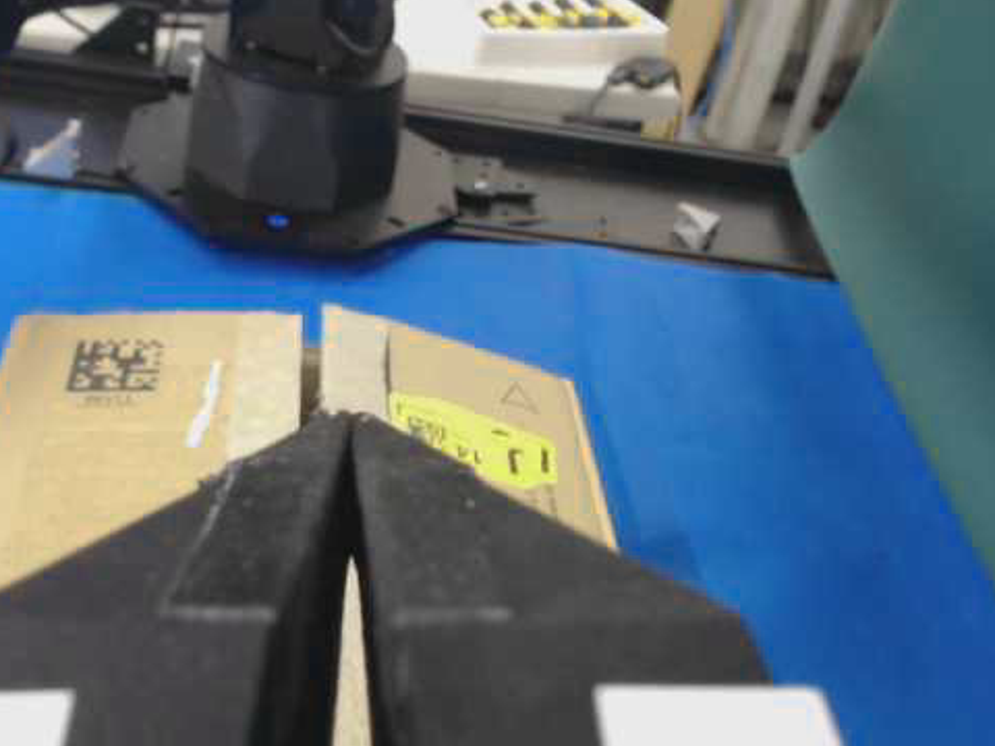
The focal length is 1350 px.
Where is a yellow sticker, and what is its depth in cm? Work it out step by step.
Position in the image: (502, 452)
Edges: (390, 411), (557, 474)
Size in the image = sqrt((557 - 390)**2 + (474 - 411)**2) = 178 px
Actual size ~ 6.1 cm
Distance from the camera = focal length * actual size / size in the image = 1350 * 6.1 / 178 = 46.3 cm
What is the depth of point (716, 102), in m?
2.866
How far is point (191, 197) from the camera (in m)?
0.771
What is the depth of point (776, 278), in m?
0.845
